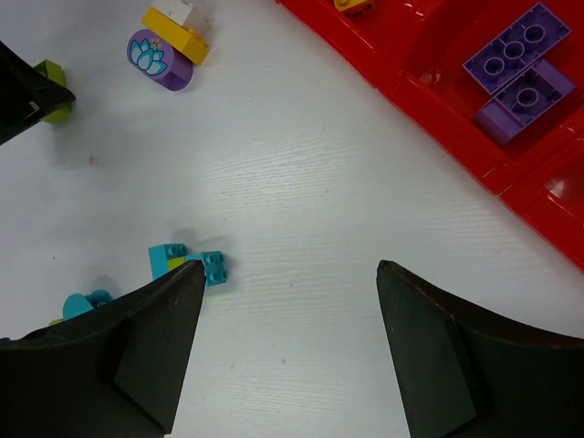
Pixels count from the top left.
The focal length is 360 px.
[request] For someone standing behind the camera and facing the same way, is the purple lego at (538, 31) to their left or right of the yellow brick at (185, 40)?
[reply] right
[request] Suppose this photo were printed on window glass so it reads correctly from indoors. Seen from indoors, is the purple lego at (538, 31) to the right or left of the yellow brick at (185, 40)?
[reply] right
